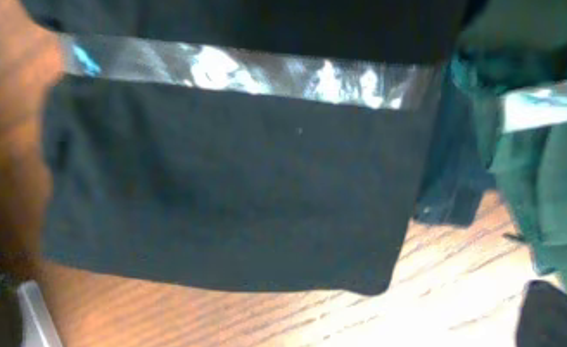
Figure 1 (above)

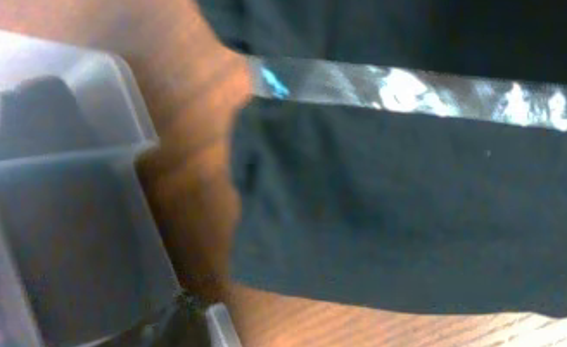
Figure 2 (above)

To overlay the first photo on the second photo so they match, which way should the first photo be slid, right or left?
right
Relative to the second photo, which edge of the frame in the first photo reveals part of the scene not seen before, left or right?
right
